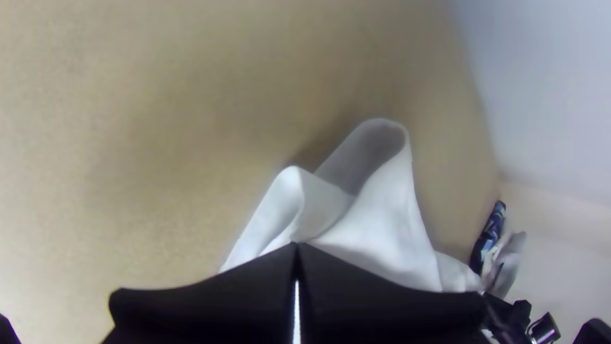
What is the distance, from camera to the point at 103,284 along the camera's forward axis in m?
0.083

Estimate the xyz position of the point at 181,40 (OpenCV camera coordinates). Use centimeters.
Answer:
(-4.7, -5.1, 9.1)

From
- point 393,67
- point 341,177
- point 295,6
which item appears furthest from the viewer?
point 393,67

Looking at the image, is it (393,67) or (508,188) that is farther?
(508,188)

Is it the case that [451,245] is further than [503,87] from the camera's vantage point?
No

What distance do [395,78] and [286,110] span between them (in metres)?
0.103

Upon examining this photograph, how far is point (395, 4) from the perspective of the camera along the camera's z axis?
17.6 centimetres

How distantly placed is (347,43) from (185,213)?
12.6cm

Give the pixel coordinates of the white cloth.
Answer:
(379,236)

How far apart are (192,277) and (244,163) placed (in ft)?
0.188

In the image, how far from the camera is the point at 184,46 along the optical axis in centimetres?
9.2

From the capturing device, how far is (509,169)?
2.866 ft

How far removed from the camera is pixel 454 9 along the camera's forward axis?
0.393m

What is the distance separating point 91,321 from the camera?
0.258ft

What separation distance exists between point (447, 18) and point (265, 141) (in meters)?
0.265

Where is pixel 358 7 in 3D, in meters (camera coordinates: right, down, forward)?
(0.034, -0.103, 0.150)

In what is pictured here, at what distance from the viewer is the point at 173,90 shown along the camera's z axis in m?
0.093

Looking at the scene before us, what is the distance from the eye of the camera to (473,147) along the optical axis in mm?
360
